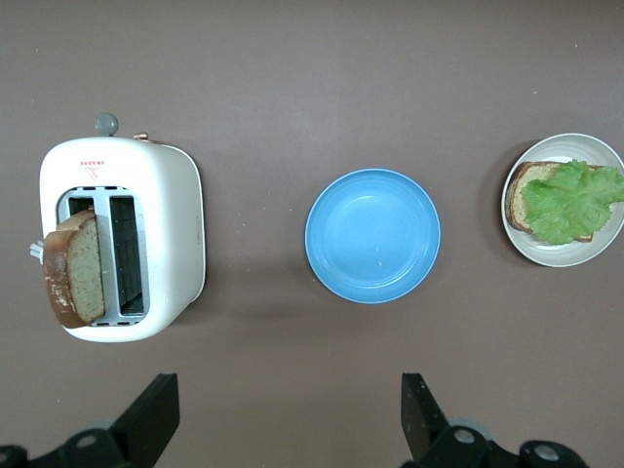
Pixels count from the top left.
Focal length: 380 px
Move the end effector until it points at the toaster at x=139, y=182 — how far in each direction, sideways and vertical?
(a) right: 17.1 cm; up: 9.9 cm
(b) right: 17.1 cm; down: 9.9 cm
(c) left: 17.1 cm; up: 9.9 cm
(d) left: 17.1 cm; down: 9.9 cm
(c) left: 17.1 cm; up: 9.9 cm
From the fingertips, how far forward (along the gripper axis) is the blue plate at x=373, y=223?
(a) 20.6 cm
(b) 40.6 cm
(b) 40.6 cm
In the image, to point at the slice at x=72, y=270, up or down for the end effector?
(a) up
(b) down
(a) up
